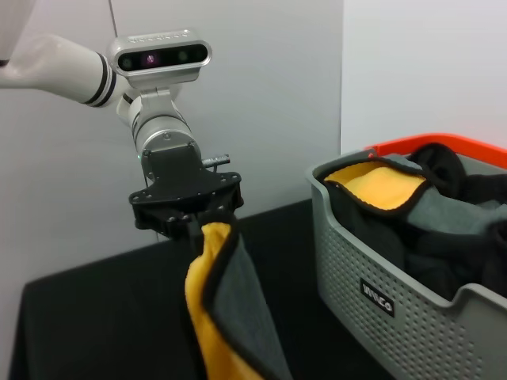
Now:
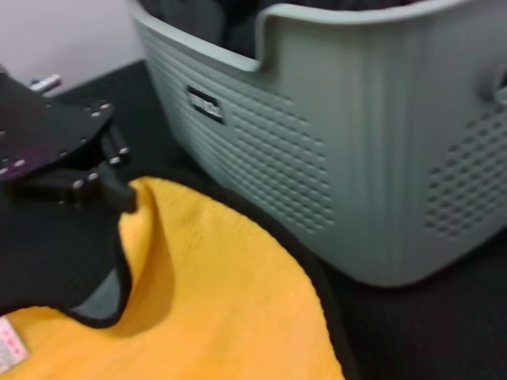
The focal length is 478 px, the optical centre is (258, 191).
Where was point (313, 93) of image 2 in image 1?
[487, 333]
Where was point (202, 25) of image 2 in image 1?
[387, 248]
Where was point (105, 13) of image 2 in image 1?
[261, 178]
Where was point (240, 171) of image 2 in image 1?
[395, 349]
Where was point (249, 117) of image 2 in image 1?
[421, 323]
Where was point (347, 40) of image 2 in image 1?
out of view
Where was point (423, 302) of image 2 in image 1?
out of view
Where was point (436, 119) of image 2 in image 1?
out of view
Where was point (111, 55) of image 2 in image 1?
[256, 207]
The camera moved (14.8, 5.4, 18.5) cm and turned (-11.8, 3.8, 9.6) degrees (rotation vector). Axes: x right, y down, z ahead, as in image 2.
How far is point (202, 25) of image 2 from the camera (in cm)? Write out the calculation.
In image 1: (387, 248)
Lens distortion: small
With the camera's turn undone = (387, 248) rotated by (11.8, -3.8, -9.6) degrees = (353, 130)
Shift in x = 353 − 202 = 151 px
Pixels from centre = 353 − 258 = 95 px
Depth = (focal length × move right − pixels from centre × move ahead) ÷ shift = (478 × 14.8 − 95 × 18.5) ÷ 151 = (7074.4 − 1757.5) ÷ 151 = 5316.9 ÷ 151 = 35.2 cm
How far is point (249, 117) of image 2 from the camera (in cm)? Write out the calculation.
In image 1: (421, 323)
Lens distortion: small
With the camera's turn undone = (421, 323) rotated by (11.8, -3.8, -9.6) degrees = (393, 195)
Shift in x = 393 − 249 = 144 px
Pixels from centre = 393 − 258 = 135 px
Depth = (focal length × move right − pixels from centre × move ahead) ÷ shift = (478 × 14.8 − 135 × 18.5) ÷ 144 = (7074.4 − 2497.5) ÷ 144 = 4576.9 ÷ 144 = 31.8 cm
